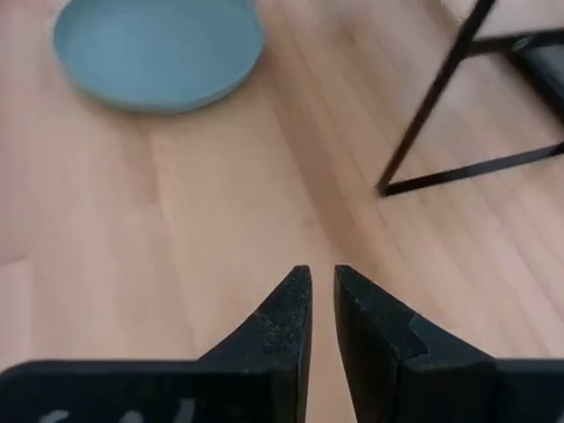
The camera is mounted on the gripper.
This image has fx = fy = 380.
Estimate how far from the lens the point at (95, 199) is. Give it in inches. It's about 11.0 inches away.
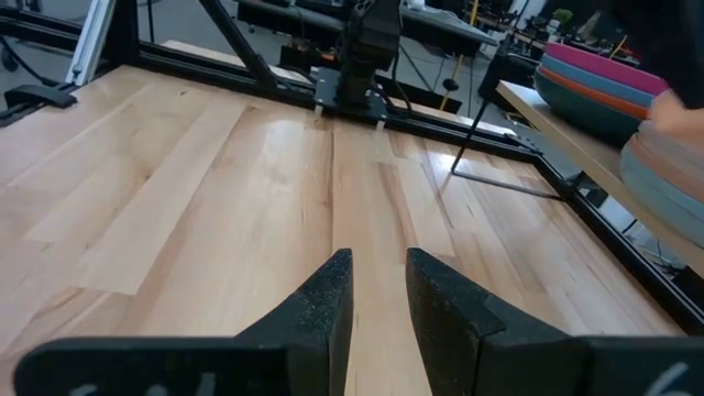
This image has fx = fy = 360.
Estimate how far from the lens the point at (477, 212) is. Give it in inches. It's about 18.1 inches away.
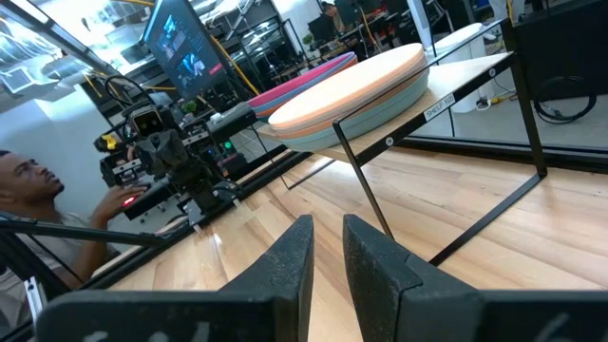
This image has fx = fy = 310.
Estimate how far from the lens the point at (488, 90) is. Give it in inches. It's about 93.4 inches away.
